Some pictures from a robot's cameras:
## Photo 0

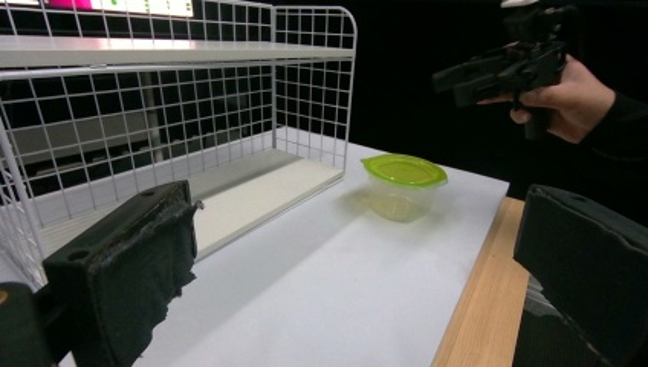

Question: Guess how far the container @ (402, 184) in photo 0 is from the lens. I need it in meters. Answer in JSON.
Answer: {"estimate_m": 0.394}

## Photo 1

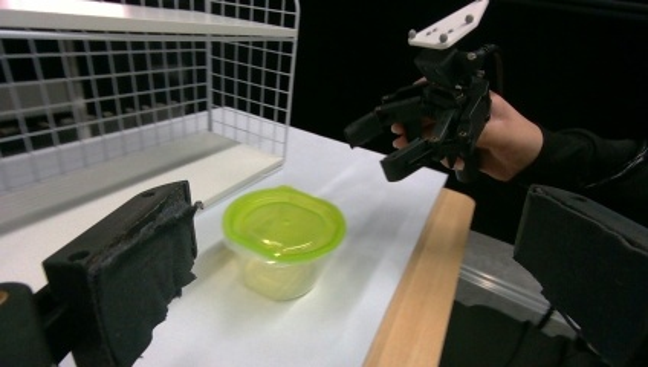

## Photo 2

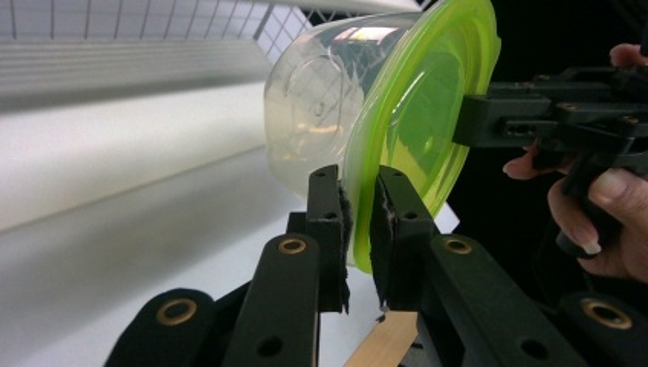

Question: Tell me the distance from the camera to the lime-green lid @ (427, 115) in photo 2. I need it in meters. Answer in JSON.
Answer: {"estimate_m": 0.147}

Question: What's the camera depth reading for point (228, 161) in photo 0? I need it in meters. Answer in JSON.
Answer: {"estimate_m": 0.549}

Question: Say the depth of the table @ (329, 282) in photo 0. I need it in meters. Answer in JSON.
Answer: {"estimate_m": 0.321}

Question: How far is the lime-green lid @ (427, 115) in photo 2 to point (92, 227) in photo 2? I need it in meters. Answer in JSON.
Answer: {"estimate_m": 0.248}

